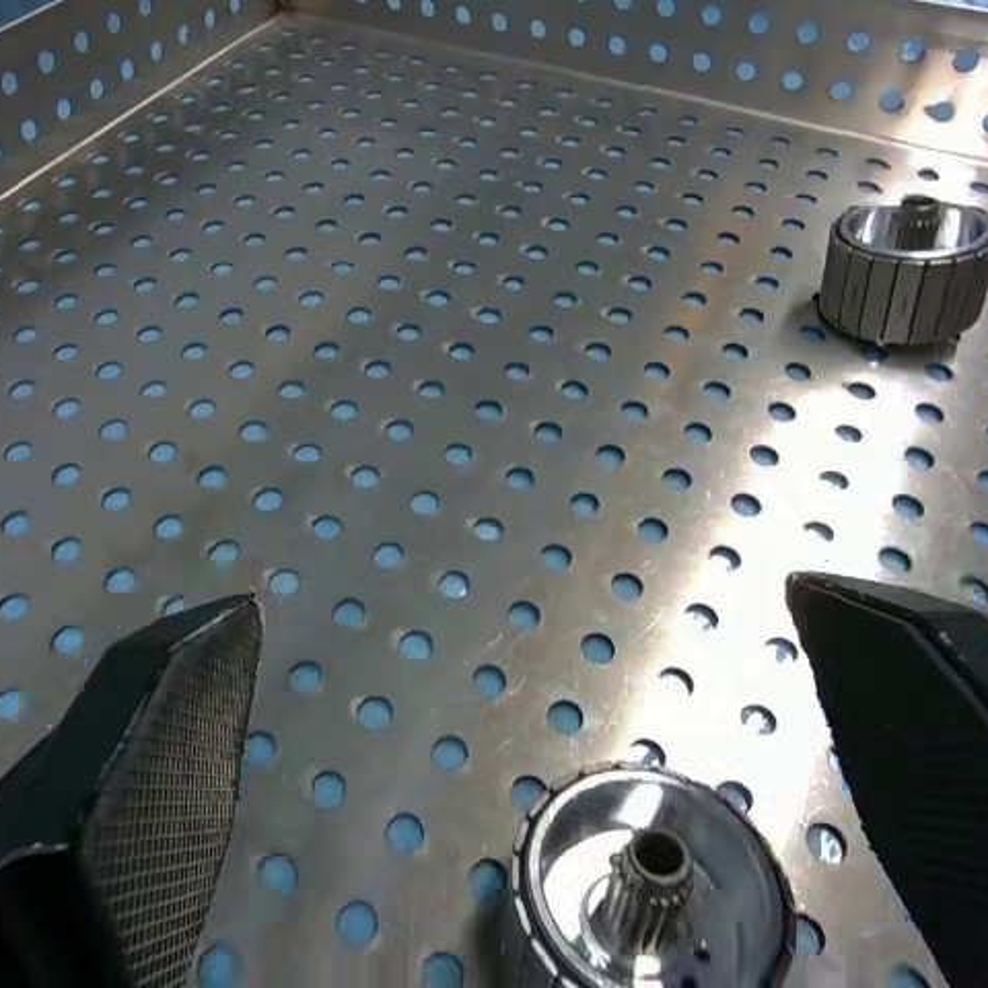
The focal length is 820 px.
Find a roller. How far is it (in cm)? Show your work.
Location: (653, 906)
Edge pixels: (511, 875), (785, 875)
Size in the image = 785 - 511 = 274 px
Real size ≈ 4.2 cm
Depth = focal length · real size / size in the image = 820 · 4.2 / 274 = 12.6 cm
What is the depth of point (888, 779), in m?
0.081
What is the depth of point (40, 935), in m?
0.061
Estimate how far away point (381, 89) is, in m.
0.314
